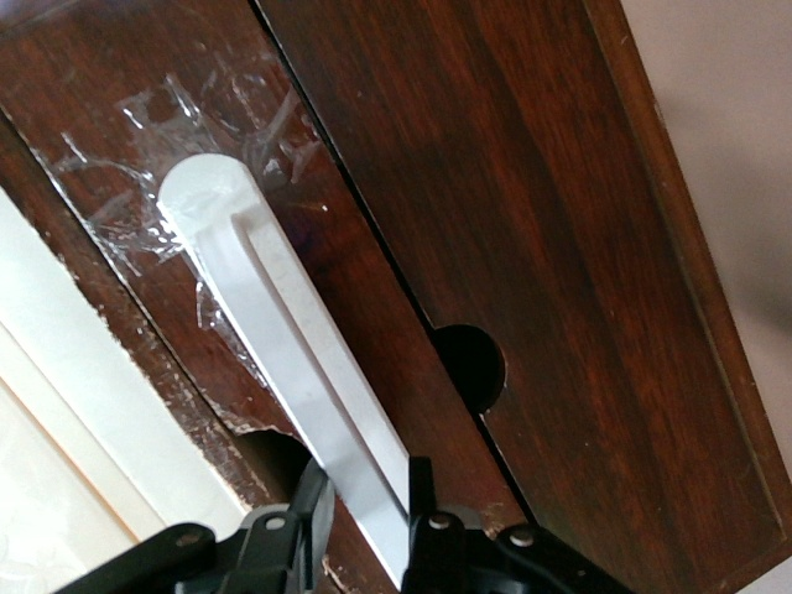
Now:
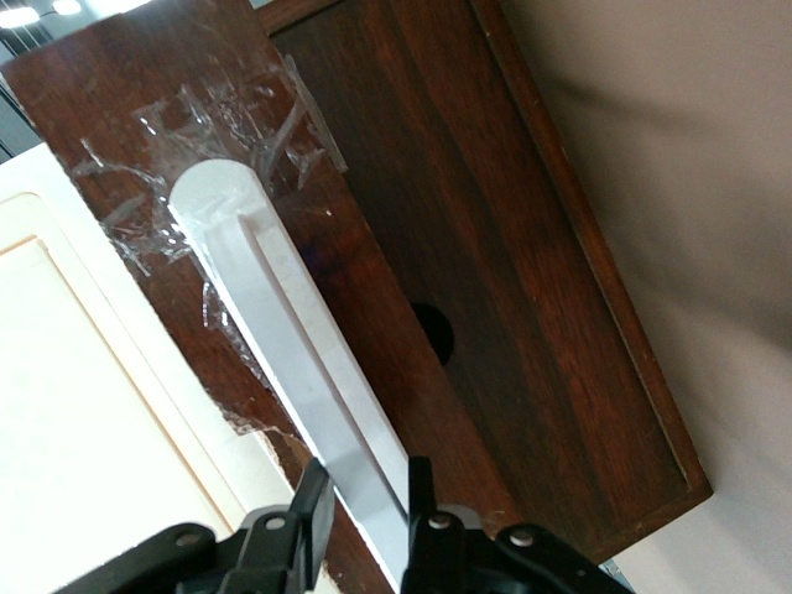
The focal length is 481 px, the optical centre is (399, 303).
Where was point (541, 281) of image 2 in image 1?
[620, 289]
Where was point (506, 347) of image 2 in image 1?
[573, 377]
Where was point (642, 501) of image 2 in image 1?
[730, 556]
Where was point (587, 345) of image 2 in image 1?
[673, 370]
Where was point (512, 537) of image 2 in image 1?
on the gripper
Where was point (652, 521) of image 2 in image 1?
[741, 579]
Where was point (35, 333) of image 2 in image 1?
out of view
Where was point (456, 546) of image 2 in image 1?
on the gripper
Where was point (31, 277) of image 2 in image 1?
out of view
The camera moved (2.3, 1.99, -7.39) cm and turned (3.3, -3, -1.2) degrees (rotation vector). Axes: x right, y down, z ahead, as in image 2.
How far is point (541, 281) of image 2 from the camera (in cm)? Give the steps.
In image 1: (620, 289)
Lens distortion: small
With the camera's turn undone = (620, 289) rotated by (-3.3, 3, 1.2) degrees = (651, 322)
Disparity in x = 651 - 541 = 110 px
Pixels from centre = 651 - 399 = 252 px
Depth = (focal length · move right - pixels from centre · move ahead) / disparity = (481 · 2.3 - 252 · (-7.39)) / 110 = (1106.3 - (-1862.28)) / 110 = 2968.58 / 110 = 27.0 cm
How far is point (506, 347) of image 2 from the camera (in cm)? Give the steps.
In image 1: (573, 377)
Lens distortion: small
With the camera's turn undone = (573, 377) rotated by (-3.3, 3, 1.2) degrees = (602, 412)
Disparity in x = 602 - 506 = 96 px
Pixels from centre = 602 - 399 = 203 px
Depth = (focal length · move right - pixels from centre · move ahead) / disparity = (481 · 2.3 - 203 · (-7.39)) / 96 = (1106.3 - (-1500.17)) / 96 = 2606.47 / 96 = 27.2 cm
